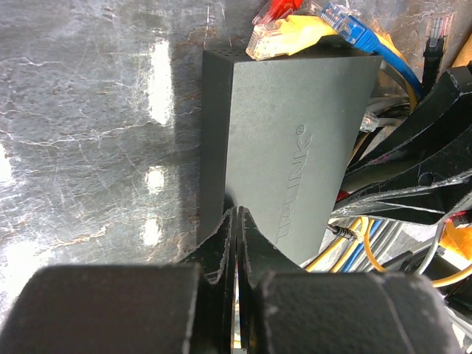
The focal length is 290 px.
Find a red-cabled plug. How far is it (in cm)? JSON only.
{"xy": [273, 10], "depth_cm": 13.7}
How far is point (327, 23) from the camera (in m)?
0.14
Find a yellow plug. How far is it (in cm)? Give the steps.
Position in the image: (281, 37)
Opposite edges: (284, 19), (294, 53)
Span in the image = sqrt((294 - 284)^2 + (53 - 19)^2) = 35 px
Actual span: about 1.5 cm
Depth = focal length * actual span / span in the image = 290 * 1.5 / 35 = 12.4 cm
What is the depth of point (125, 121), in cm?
13.2
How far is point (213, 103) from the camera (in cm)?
13.4
